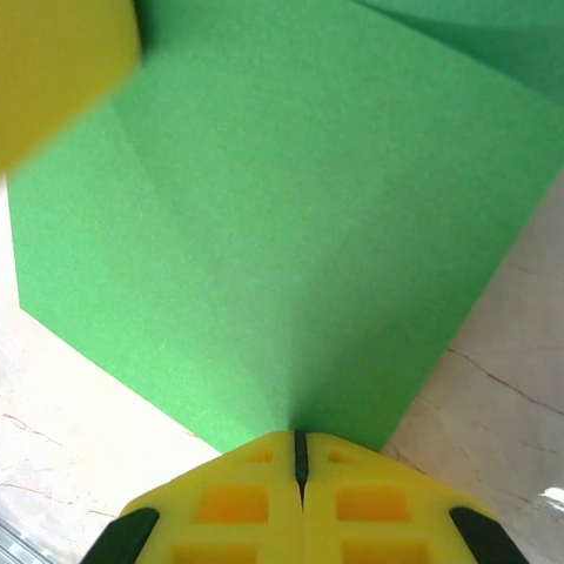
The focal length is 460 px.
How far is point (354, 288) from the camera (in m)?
0.07
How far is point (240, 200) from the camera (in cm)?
7.5
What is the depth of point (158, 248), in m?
0.09
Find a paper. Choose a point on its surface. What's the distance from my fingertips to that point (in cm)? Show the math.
Where the fingertips would meet: pixel (303, 457), depth ≈ 9.3 cm
Paper: pixel (267, 235), depth ≈ 7.6 cm
Ahead = object depth − fingertip depth = 7.6 − 9.3 = -1.7 cm
Right of the fingertips ≈ -0.6 cm
Down from the fingertips ≈ -4.3 cm
Straight-line distance = √(ahead² + right² + down²) = √((-1.7)² + (-0.6)² + (-4.3)²) = 4.7 cm
